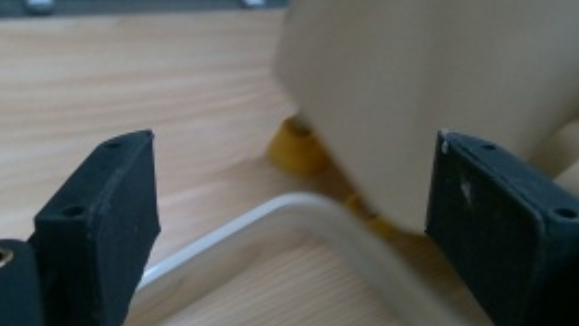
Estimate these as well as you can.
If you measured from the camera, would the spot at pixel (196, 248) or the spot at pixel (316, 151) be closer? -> The spot at pixel (196, 248).
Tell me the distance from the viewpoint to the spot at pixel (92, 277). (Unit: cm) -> 6.2 centimeters.
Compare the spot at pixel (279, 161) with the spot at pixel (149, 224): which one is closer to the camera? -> The spot at pixel (149, 224).
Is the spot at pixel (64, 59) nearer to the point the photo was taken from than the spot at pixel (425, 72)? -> No.
